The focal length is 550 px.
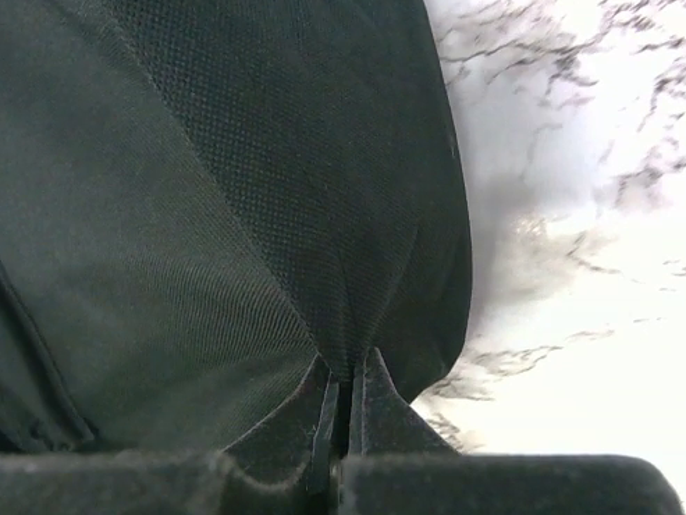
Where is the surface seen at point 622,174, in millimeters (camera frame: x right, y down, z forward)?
(93, -28, 177)

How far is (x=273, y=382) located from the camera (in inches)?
7.64

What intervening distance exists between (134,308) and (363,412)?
14.9 centimetres

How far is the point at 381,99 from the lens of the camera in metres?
0.161

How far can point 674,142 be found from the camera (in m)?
0.167

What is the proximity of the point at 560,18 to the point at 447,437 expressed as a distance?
0.602 feet

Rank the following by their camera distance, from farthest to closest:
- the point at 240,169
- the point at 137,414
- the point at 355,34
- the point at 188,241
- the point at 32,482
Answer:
the point at 137,414 > the point at 188,241 > the point at 355,34 > the point at 240,169 > the point at 32,482

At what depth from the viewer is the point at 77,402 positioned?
0.263m

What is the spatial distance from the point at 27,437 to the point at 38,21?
0.196 m

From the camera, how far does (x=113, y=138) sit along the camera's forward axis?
201mm

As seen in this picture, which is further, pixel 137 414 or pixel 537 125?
pixel 137 414

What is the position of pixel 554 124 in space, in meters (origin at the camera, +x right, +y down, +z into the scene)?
(0.072, -0.045, 0.182)

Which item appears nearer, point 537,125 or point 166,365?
point 537,125

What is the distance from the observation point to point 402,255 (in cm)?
15.1

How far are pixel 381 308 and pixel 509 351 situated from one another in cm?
10.3

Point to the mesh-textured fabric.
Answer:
[235,187]

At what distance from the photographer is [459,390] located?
24.2 centimetres

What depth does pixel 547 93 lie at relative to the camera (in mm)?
180
